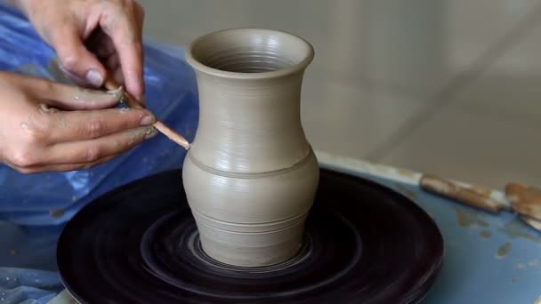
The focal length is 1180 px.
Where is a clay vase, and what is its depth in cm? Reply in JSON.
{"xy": [250, 146], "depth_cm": 89.8}
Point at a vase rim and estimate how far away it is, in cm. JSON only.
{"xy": [247, 75], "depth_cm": 86.4}
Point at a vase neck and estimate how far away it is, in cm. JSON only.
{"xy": [249, 124], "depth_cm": 89.3}
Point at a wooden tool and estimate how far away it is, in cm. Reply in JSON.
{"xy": [157, 124], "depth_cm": 93.9}
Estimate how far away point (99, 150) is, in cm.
92.5
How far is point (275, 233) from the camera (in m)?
0.929
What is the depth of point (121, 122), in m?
0.917
